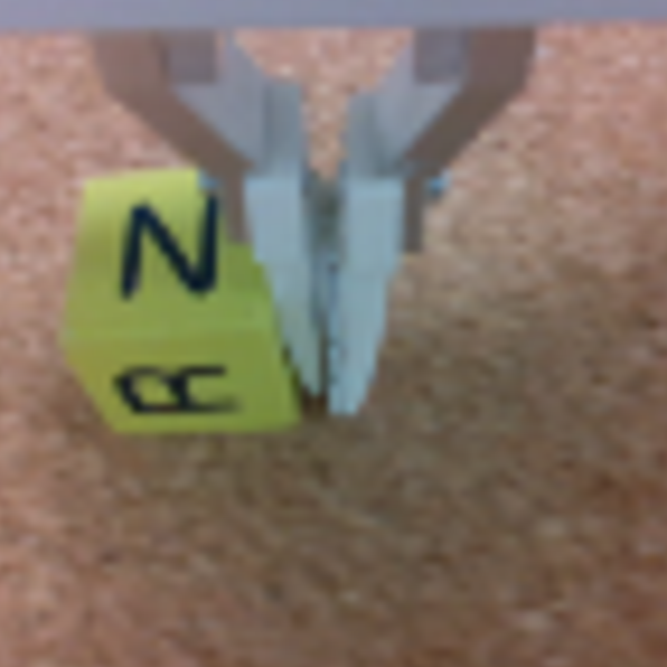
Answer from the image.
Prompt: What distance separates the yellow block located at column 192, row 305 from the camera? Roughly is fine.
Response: Approximately 22 cm.

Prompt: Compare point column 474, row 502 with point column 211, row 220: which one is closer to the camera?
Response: Point column 474, row 502.

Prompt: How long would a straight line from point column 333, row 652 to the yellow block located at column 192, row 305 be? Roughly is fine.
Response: Approximately 9 cm.

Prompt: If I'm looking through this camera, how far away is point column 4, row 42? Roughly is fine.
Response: Approximately 25 cm.

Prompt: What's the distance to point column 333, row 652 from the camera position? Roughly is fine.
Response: Approximately 16 cm.

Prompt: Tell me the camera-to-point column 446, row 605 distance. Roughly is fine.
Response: Approximately 16 cm.

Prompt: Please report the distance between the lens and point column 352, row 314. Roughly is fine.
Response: Approximately 23 cm.

